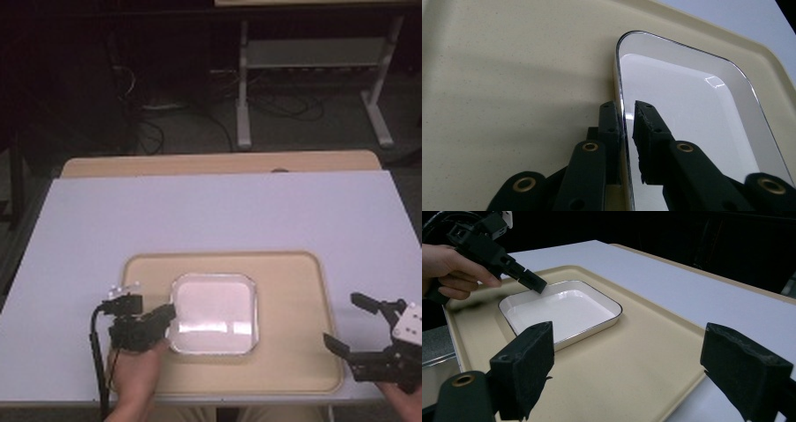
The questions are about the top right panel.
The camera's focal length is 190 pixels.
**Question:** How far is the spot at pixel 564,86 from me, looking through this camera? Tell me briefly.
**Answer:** Its depth is about 12.5 cm.

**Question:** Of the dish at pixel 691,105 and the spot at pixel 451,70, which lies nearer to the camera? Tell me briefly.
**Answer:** The spot at pixel 451,70 is in front.

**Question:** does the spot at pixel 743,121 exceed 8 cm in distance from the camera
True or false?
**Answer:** true

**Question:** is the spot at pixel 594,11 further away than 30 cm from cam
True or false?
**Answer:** false

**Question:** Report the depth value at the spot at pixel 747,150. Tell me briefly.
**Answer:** I'd say 18.4 cm.

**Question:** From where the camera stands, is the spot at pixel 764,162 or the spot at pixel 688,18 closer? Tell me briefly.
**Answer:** Closer: the spot at pixel 764,162

